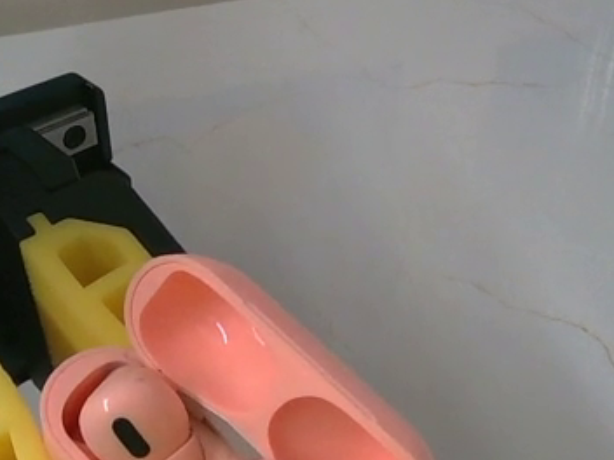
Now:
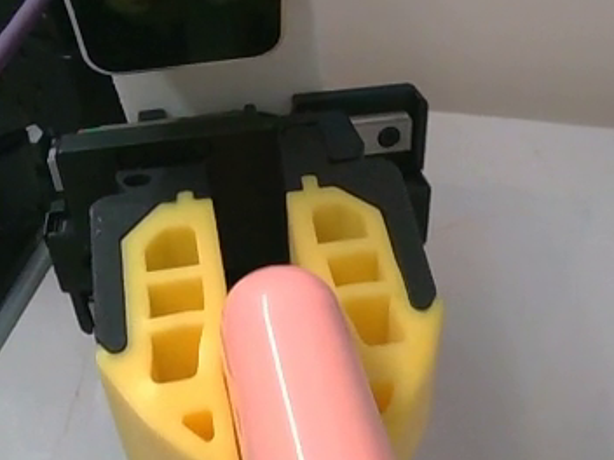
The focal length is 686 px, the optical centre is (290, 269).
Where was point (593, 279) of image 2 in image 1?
[377, 143]
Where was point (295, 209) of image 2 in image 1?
moved
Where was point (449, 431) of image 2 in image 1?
hidden
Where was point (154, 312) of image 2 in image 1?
moved
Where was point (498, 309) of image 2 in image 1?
[275, 206]
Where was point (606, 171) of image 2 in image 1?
[379, 25]
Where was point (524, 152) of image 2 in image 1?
[290, 26]
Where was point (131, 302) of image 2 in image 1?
moved
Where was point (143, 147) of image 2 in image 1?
moved
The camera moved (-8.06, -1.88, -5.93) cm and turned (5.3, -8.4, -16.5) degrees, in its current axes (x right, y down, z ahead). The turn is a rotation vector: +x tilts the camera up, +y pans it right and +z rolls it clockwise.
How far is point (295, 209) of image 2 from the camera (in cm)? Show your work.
Same point in image 1: it moved, so can't triangulate
Depth by eye: about 14.4 cm
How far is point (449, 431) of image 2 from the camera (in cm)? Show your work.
Same point in image 1: hidden, so can't triangulate
Depth by eye: about 35.7 cm
